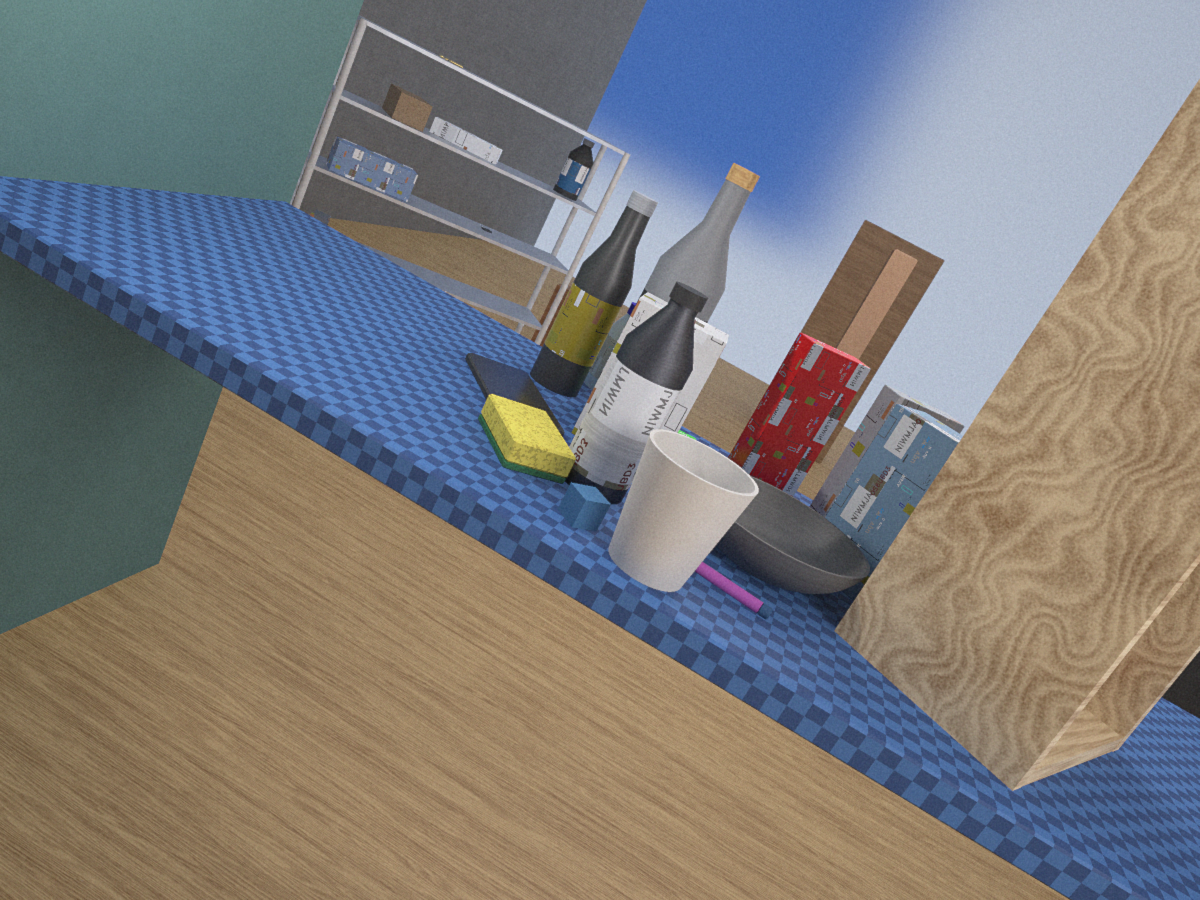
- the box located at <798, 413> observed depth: 41 inches.
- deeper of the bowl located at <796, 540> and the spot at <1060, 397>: The bowl located at <796, 540>.
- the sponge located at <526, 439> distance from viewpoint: 30 inches.
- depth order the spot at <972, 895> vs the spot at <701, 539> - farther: The spot at <972, 895>.
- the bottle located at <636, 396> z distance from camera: 30 inches.
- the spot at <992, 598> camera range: 27 inches.
